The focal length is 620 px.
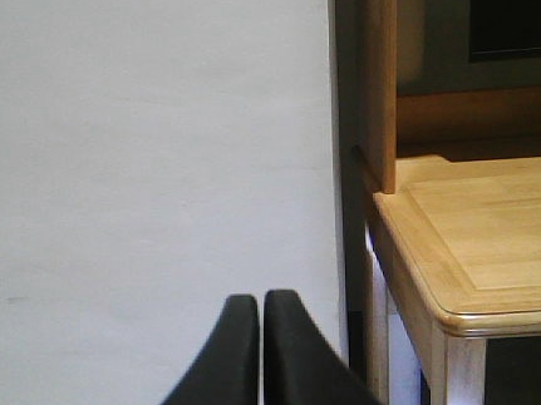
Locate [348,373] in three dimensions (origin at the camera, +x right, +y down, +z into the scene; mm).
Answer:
(11, 24, 88)

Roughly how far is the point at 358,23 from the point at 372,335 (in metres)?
0.48

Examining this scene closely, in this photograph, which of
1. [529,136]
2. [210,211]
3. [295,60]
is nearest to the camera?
[295,60]

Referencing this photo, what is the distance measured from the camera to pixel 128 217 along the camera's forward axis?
0.84 meters

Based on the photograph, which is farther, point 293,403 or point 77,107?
point 77,107

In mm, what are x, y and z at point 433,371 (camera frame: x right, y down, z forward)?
(157, 163, 610)

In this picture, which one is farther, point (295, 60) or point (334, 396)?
point (295, 60)

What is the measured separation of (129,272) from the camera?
2.845 feet

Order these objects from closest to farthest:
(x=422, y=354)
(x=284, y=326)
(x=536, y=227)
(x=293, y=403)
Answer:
1. (x=293, y=403)
2. (x=284, y=326)
3. (x=422, y=354)
4. (x=536, y=227)

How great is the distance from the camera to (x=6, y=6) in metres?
0.73

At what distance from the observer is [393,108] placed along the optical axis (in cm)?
78.5

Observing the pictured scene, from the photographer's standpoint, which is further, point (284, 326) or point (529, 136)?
point (529, 136)

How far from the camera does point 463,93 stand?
3.298ft

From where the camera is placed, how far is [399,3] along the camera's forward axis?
3.221 feet

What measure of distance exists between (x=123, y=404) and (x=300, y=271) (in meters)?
0.35

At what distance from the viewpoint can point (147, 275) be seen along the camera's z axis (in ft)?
2.85

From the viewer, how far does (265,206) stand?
0.83 metres

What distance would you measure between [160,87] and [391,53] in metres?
0.29

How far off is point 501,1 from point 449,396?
50.5 cm

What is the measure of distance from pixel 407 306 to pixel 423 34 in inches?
20.44

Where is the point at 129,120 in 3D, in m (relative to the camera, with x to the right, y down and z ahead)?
(-0.180, -0.104, 0.789)

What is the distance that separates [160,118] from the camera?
788 millimetres

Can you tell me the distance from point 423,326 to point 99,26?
50.5 centimetres
